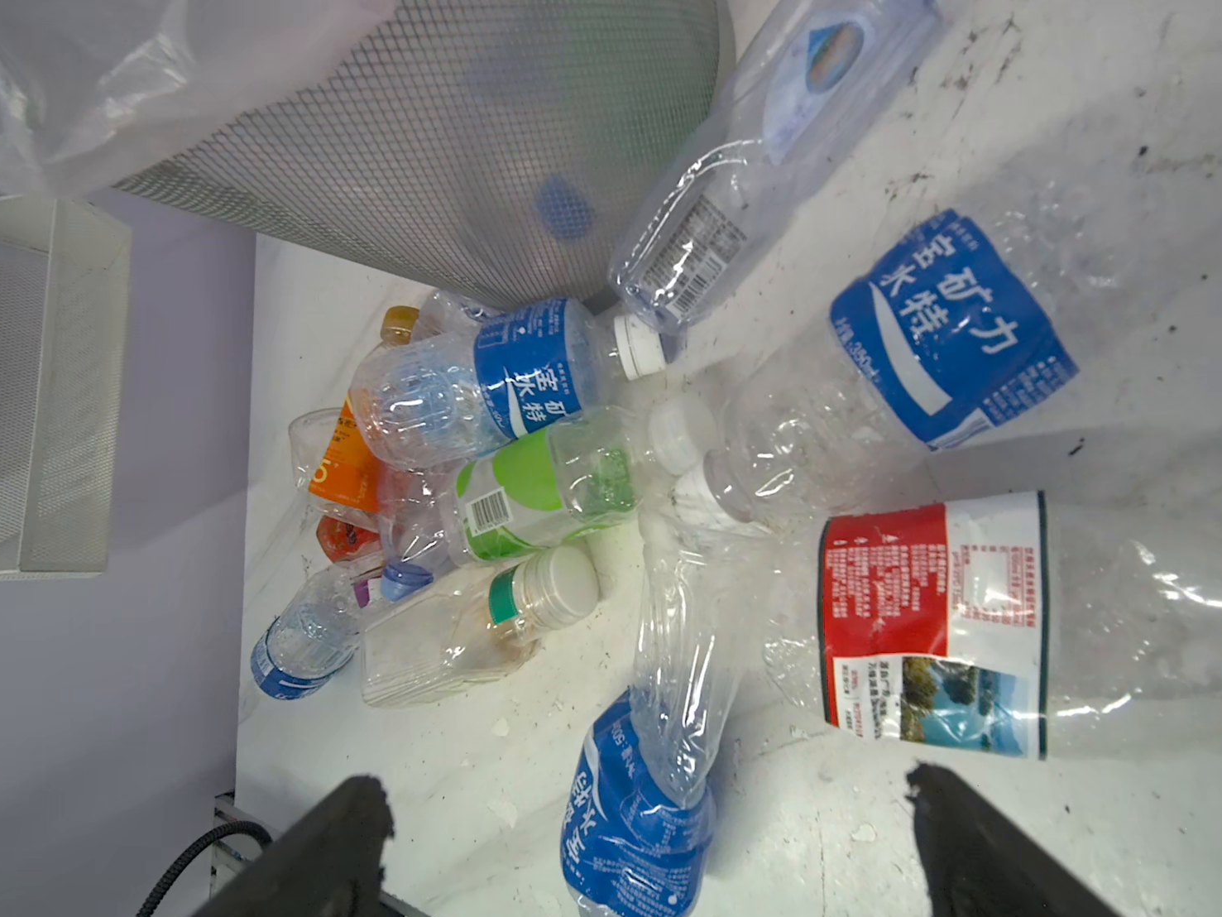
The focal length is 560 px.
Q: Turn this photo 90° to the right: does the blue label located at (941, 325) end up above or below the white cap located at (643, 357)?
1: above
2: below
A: 2
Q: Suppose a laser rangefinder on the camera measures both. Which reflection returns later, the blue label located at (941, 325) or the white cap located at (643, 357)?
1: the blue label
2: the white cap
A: 2
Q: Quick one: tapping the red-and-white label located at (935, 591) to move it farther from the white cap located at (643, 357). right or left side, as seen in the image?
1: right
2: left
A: 2
